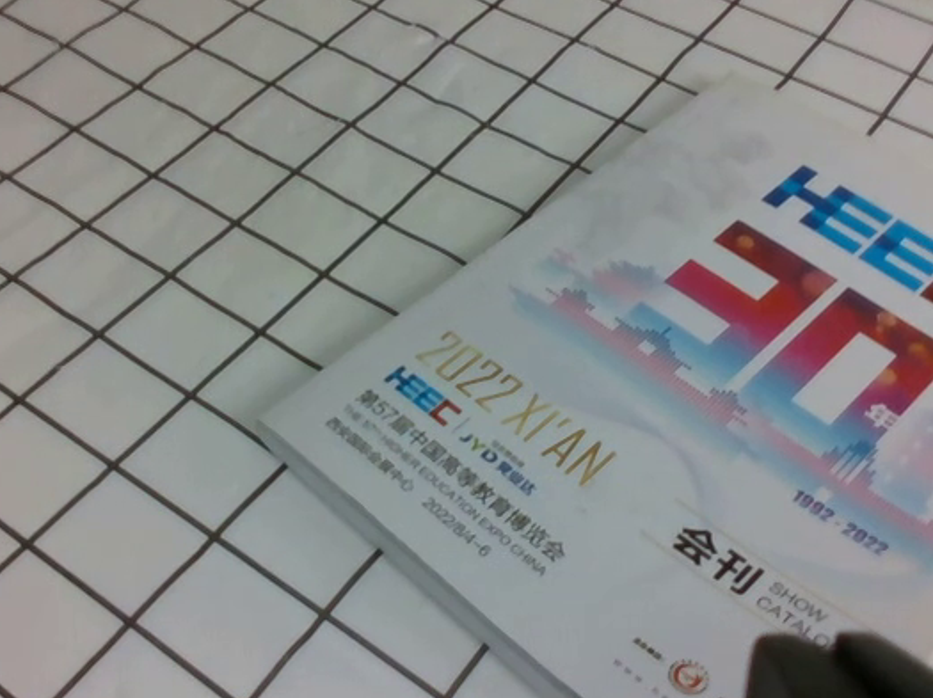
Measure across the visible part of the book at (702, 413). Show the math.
Real span ≈ 21.5 cm
Endpoints: (529, 222), (920, 654)
Apparent span = sqrt((920 - 529)^2 + (654 - 222)^2) = 583 px
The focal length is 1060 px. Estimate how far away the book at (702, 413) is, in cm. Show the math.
Distance from the camera = focal length * real span / apparent span = 1060 * 21.5 / 583 = 39.1 cm
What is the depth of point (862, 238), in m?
0.436
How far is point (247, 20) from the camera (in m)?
0.539
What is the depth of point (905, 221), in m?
0.444
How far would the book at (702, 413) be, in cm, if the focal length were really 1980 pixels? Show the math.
Distance from the camera = focal length * real span / apparent span = 1980 * 21.5 / 583 = 73.0 cm
